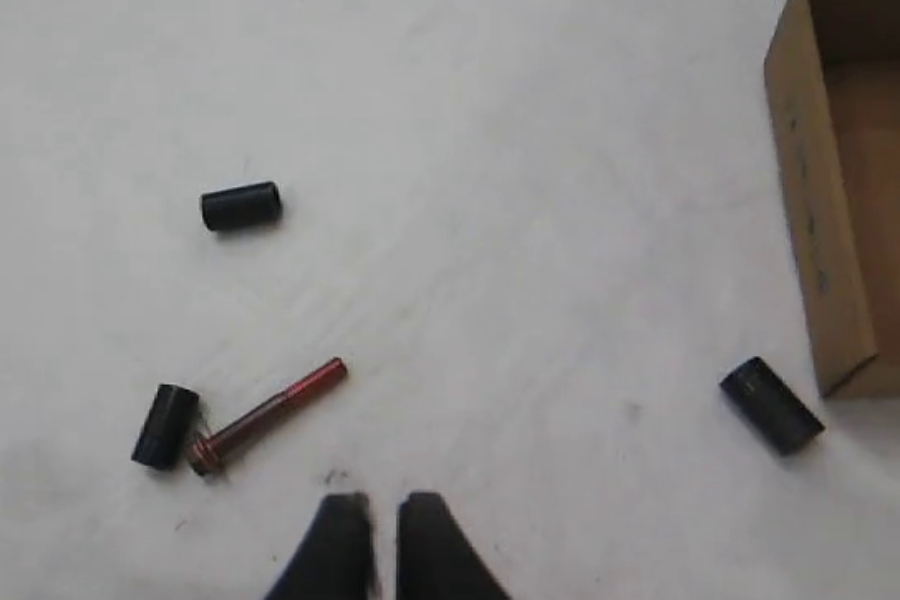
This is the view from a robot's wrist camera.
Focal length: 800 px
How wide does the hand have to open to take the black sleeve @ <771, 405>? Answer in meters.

0.017 m

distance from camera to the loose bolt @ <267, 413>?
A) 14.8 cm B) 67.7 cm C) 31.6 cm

C

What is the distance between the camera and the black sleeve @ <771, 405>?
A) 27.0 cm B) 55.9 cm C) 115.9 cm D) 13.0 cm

A

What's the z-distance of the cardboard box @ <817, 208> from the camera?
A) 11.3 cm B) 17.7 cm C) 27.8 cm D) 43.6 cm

C

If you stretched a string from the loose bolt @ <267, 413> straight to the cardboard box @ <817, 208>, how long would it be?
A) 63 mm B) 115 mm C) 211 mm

C

